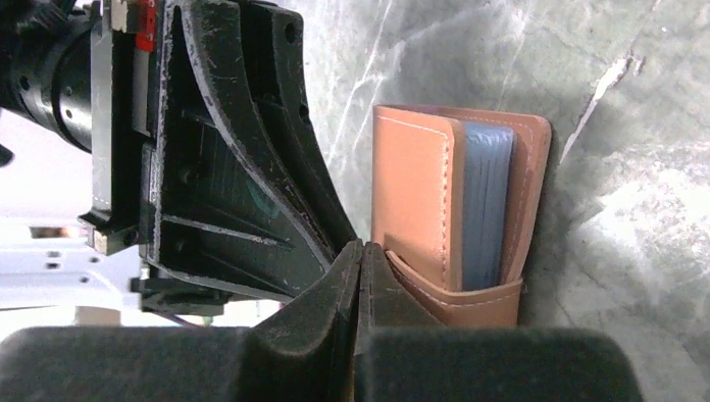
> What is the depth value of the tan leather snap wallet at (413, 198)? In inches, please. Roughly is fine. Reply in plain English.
From the viewpoint of this photo, the tan leather snap wallet at (413, 198) is 5 inches away.
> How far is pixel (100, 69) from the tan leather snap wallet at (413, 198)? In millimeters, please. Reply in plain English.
In the real scene, pixel (100, 69) and the tan leather snap wallet at (413, 198) are separated by 110 millimeters, point to point.
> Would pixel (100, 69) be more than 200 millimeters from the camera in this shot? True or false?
false
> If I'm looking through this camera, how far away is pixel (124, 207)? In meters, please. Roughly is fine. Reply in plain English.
Pixel (124, 207) lies at roughly 0.17 meters from the camera.
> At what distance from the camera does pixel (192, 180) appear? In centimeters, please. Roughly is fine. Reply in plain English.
In camera coordinates, pixel (192, 180) has a depth of 17 centimeters.
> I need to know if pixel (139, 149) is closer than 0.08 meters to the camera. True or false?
false
